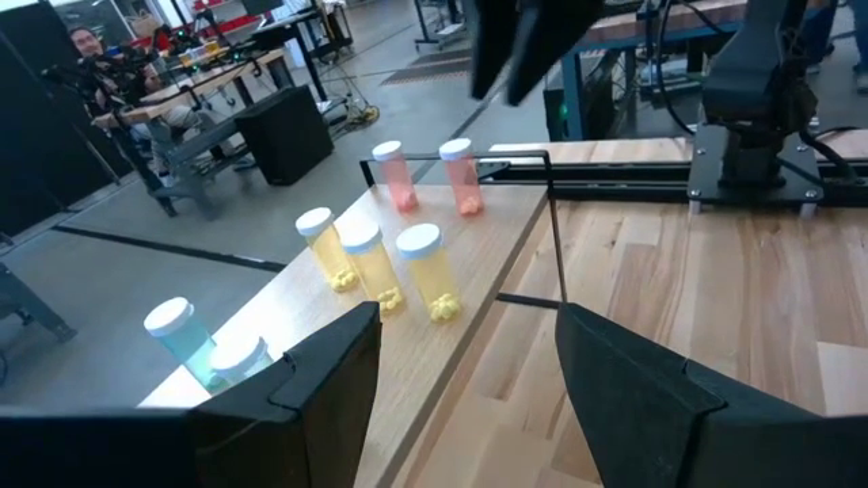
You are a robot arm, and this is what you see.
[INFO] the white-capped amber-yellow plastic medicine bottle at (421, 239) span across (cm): 2.2
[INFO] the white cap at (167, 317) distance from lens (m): 0.258
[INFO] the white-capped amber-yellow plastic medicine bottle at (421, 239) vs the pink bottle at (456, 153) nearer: white-capped amber-yellow plastic medicine bottle
